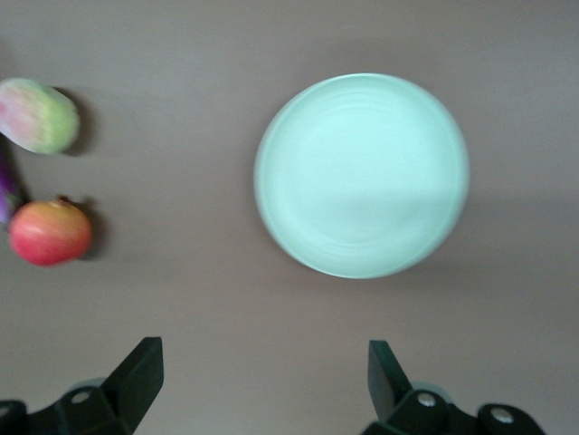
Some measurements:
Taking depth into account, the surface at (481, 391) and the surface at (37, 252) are 57.3 centimeters apart.
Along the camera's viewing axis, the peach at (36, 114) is 35.7 centimeters out.
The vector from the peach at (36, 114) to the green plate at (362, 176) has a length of 35.2 centimeters.
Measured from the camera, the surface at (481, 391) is 46.0 centimeters away.
